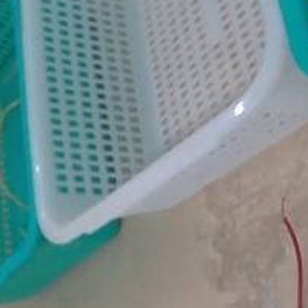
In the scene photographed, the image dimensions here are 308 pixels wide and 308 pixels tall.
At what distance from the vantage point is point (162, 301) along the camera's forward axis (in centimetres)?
51.9

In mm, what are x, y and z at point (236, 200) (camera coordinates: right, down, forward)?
(64, 36, 467)

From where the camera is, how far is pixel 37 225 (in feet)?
1.625

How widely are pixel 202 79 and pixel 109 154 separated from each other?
0.333 ft

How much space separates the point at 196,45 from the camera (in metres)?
0.534

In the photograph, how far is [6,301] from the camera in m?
0.659

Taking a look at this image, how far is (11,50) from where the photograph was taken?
2.587 feet

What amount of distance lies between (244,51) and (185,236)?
0.158 meters

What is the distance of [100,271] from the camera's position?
0.604 m

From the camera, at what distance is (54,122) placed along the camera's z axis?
53.3 centimetres

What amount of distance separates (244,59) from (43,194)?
18.9 centimetres

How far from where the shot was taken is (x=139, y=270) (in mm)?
552

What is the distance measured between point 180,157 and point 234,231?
0.409 ft

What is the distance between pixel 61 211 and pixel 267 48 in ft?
0.769

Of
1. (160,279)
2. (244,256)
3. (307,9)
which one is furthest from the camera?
(160,279)

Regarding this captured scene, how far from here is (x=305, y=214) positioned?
0.409 m

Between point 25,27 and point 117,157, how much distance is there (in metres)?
0.143

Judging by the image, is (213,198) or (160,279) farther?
(160,279)

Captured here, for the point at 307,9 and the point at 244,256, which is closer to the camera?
the point at 307,9

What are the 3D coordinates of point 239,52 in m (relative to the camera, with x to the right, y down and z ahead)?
(0.068, -0.079, 0.487)

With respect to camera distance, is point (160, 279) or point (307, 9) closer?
point (307, 9)

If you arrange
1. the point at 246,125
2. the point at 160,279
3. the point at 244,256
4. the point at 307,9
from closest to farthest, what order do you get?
the point at 307,9 < the point at 246,125 < the point at 244,256 < the point at 160,279

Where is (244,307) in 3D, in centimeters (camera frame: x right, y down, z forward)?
(6.6, 11.4, 43.9)
